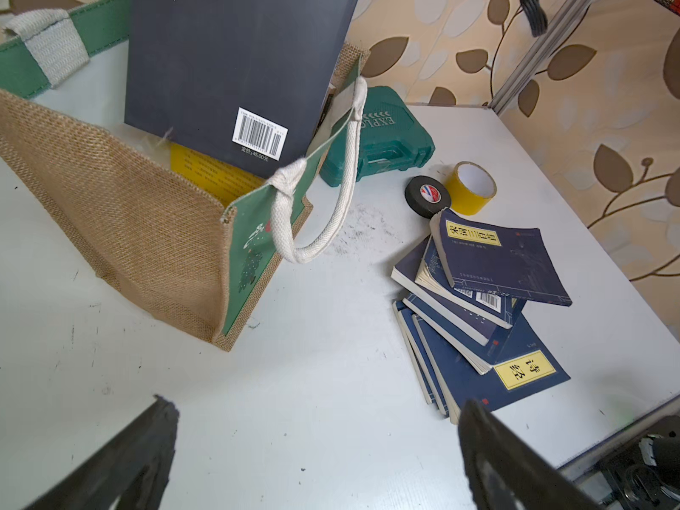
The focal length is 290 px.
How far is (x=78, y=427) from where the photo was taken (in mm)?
257

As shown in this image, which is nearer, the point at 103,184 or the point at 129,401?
the point at 103,184

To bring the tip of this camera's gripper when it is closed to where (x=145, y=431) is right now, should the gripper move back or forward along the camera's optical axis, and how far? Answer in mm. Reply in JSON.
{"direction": "back", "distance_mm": 22}

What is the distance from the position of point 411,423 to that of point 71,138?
1.309ft

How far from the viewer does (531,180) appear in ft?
2.333

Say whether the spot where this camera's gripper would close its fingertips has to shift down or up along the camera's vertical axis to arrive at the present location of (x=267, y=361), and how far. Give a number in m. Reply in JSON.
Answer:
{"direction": "down", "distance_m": 0.070}

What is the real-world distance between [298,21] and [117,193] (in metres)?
0.171

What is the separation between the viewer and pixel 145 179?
0.144 m

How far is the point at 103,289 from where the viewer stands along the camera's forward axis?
319 millimetres

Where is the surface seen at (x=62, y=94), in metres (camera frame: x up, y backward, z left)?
(0.111, -0.193, 0.205)

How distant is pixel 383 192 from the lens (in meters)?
0.544

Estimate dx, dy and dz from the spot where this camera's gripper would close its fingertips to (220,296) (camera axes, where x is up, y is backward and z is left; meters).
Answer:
(0.020, -0.120, 0.086)

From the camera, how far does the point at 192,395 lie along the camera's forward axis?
0.298 meters

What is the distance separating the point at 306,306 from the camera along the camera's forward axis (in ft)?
1.265

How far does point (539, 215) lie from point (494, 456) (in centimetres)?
70.2

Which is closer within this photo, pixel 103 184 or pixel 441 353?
pixel 103 184

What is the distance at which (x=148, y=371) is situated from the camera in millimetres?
295

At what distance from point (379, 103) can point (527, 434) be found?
0.571 metres

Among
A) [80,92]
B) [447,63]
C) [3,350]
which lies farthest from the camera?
[447,63]

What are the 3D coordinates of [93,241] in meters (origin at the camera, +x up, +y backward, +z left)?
(0.010, -0.210, 0.196)

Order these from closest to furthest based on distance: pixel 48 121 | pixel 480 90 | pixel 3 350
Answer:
pixel 48 121, pixel 3 350, pixel 480 90

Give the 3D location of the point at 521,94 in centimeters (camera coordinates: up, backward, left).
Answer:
(41.8, -83.0, -49.9)

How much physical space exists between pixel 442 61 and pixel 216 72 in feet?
2.158

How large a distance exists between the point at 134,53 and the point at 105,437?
0.327 meters

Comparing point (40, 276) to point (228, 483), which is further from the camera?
point (40, 276)

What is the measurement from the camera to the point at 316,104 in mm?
239

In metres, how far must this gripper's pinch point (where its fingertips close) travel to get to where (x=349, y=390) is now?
0.277
